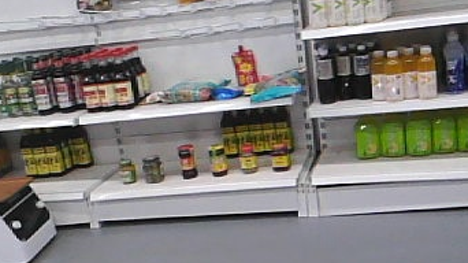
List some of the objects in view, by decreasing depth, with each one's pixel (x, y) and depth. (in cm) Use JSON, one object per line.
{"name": "small jar", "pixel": [127, 174], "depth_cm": 283.7}
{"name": "small jar", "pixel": [152, 166], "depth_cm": 276.2}
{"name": "small jar", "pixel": [248, 160], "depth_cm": 274.8}
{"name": "small jar", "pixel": [219, 165], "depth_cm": 274.5}
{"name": "small jar", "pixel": [186, 154], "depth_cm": 274.2}
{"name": "small jar", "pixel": [281, 158], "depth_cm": 272.0}
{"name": "white shelf", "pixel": [162, 110], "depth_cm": 265.8}

